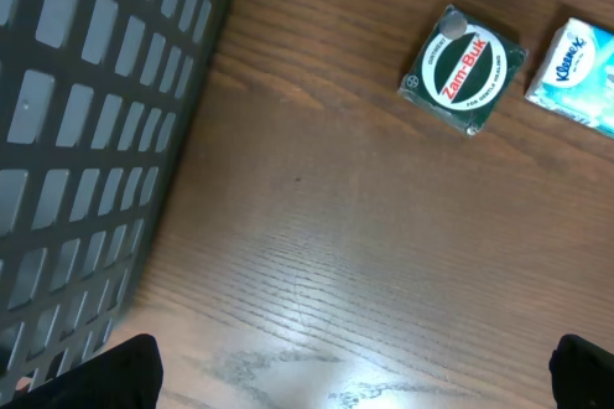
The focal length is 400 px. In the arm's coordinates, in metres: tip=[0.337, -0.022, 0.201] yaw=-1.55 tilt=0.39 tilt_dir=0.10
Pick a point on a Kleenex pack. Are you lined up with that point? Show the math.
Kleenex pack: at (601, 78)
Going straight down, the gripper lands at: (360, 244)
Error right in the picture ≈ 0.155 m
Error up in the picture ≈ 0.115 m
Picture right, in the arm's axes = (cos(yaw), sin(yaw)) = (cos(-1.55), sin(-1.55)) = (0.021, -1.000)
Picture up, in the arm's axes = (-sin(yaw), cos(yaw)) = (1.000, 0.021)
Move = error right × picture right + error up × picture up = 0.155 × (0.021, -1.000) + 0.115 × (1.000, 0.021) = (0.118, -0.153) m
New position = tip + move = (0.337, -0.022) + (0.118, -0.153) = (0.455, -0.175) m
Distance to move = √(0.118² + (-0.153)²) = 0.193 m
Lined up (within 0.02 m)? 0.193 ≥ 0.02, so no
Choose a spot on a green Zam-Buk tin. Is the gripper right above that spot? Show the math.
Green Zam-Buk tin: at (468, 62)
Going straight down, the gripper lands at: (360, 244)
Error right in the picture ≈ 0.071 m
Error up in the picture ≈ 0.126 m
Picture right, in the arm's axes = (cos(yaw), sin(yaw)) = (cos(-1.55), sin(-1.55)) = (0.021, -1.000)
Picture up, in the arm's axes = (-sin(yaw), cos(yaw)) = (1.000, 0.021)
Move = error right × picture right + error up × picture up = 0.071 × (0.021, -1.000) + 0.126 × (1.000, 0.021) = (0.127, -0.068) m
New position = tip + move = (0.337, -0.022) + (0.127, -0.068) = (0.464, -0.090) m
Distance to move = √(0.127² + (-0.068)²) = 0.144 m
Lined up (within 0.02 m)? 0.144 ≥ 0.02, so no
